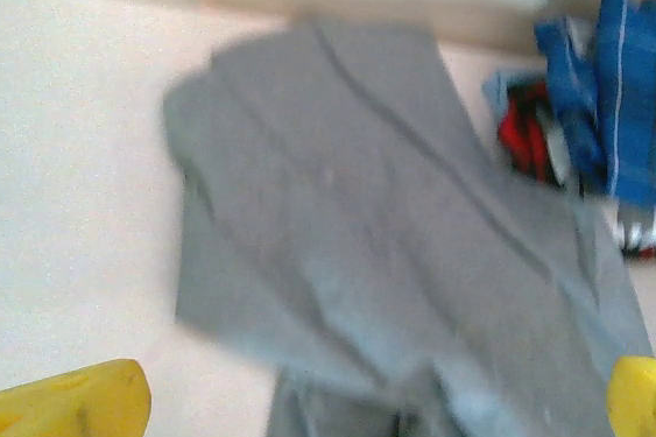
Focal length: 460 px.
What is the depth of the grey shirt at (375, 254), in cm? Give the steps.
Physical size ≈ 38.6 cm
Opposite edges: (181, 254), (619, 254)
Size in the image = 619 - 181 = 438 px
Depth = focal length · physical size / size in the image = 460 · 38.6 / 438 = 40.5 cm
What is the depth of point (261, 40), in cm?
42.5
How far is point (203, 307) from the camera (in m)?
0.33
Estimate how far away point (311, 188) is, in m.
0.40
